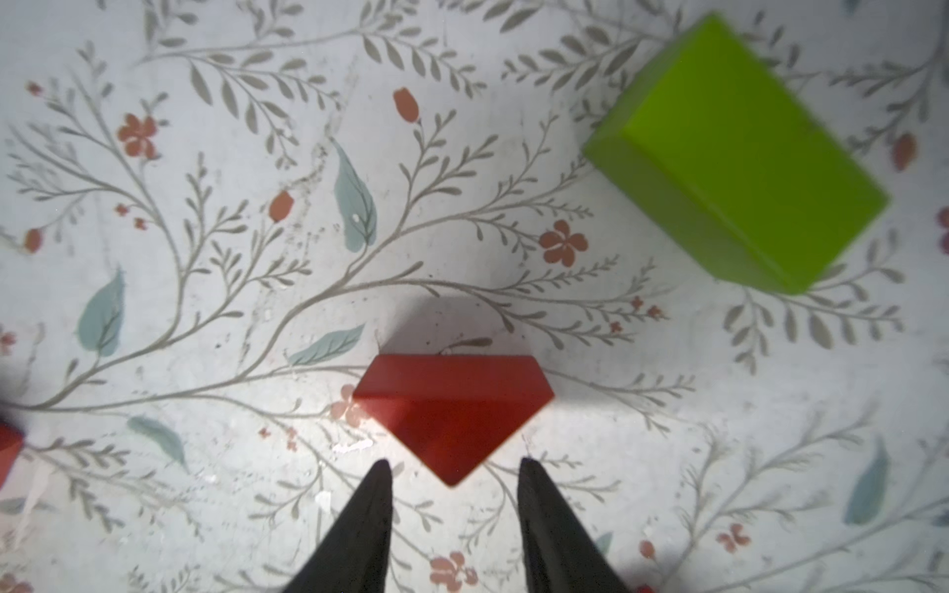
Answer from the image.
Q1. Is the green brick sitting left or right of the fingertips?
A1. right

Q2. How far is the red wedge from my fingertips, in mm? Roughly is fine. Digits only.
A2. 20

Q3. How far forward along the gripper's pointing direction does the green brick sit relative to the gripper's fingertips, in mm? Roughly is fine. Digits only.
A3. 23

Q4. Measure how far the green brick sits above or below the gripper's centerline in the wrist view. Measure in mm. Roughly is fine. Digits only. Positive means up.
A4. 80

